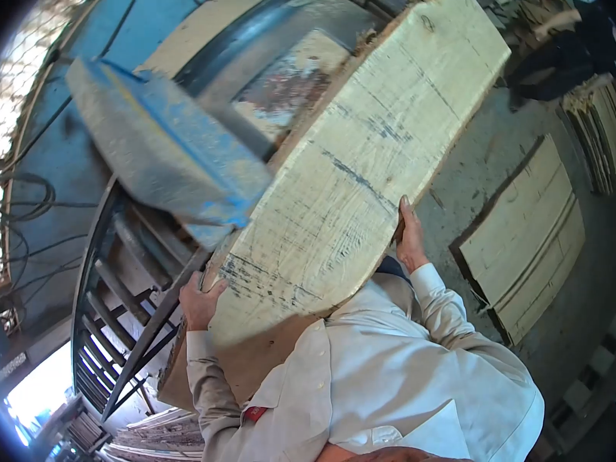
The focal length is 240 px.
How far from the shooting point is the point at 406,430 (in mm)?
132

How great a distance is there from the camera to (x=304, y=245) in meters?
0.490

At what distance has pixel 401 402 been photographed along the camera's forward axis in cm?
16.9

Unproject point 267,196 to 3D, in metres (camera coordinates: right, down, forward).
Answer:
(-0.075, -0.064, 0.432)

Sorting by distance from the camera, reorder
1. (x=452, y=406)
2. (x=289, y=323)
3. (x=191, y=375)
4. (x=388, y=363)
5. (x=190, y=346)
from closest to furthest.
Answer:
(x=452, y=406) → (x=388, y=363) → (x=191, y=375) → (x=190, y=346) → (x=289, y=323)

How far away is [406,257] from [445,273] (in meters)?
1.217

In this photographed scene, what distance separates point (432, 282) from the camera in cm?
44.0

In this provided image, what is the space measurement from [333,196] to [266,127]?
9.56 inches

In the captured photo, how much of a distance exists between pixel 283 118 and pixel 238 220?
291 millimetres

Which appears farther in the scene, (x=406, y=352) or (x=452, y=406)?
(x=406, y=352)

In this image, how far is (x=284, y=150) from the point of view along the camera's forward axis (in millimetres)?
405

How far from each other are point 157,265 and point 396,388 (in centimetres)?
67.6

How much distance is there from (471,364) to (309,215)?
0.379m

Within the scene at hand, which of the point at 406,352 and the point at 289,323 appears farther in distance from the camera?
the point at 289,323

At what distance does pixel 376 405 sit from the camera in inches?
6.96

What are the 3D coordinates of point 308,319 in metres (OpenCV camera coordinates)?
(-0.001, 0.224, 0.569)

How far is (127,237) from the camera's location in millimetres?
577

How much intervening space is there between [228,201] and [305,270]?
0.248m

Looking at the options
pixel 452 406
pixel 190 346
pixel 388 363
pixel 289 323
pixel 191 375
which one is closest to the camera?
pixel 452 406

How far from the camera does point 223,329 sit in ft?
1.795

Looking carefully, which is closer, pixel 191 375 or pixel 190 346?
pixel 191 375

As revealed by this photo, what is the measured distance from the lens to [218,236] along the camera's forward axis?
387mm

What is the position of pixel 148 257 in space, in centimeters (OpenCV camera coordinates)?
(-47.4, 7.5, 58.0)
